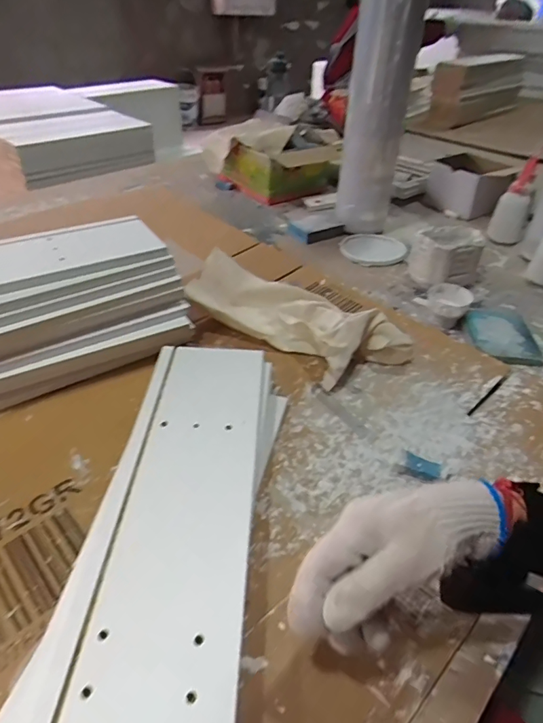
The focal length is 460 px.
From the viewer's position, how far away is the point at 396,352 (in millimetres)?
602

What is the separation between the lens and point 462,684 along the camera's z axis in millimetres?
347

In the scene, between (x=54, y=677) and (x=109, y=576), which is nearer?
(x=54, y=677)

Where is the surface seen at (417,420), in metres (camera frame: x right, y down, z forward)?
(0.176, 0.071, 0.550)

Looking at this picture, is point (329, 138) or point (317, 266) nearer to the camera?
point (317, 266)

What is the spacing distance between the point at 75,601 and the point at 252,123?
1105mm

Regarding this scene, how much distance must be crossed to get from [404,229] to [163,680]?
94.3 centimetres

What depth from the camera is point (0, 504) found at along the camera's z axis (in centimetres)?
44.2

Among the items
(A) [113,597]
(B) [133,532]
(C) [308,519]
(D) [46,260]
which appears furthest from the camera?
(D) [46,260]

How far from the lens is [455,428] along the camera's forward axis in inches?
21.20

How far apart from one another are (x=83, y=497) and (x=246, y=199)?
2.746ft

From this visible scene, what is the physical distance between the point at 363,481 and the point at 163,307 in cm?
34.2

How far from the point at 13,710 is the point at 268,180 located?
3.291ft

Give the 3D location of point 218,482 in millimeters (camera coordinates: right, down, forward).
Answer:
(-46, 106, 398)

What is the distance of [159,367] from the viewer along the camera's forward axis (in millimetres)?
522

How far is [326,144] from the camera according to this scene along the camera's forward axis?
1.100 m

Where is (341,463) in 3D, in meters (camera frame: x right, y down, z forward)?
(0.077, 0.111, 0.497)

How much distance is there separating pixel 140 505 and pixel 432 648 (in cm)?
26.0

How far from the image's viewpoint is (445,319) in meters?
0.707

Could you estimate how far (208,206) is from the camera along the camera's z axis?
1073 mm

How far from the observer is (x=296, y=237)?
2.978ft

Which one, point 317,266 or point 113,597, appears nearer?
point 113,597

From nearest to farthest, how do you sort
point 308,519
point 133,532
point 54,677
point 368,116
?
point 54,677 < point 133,532 < point 308,519 < point 368,116
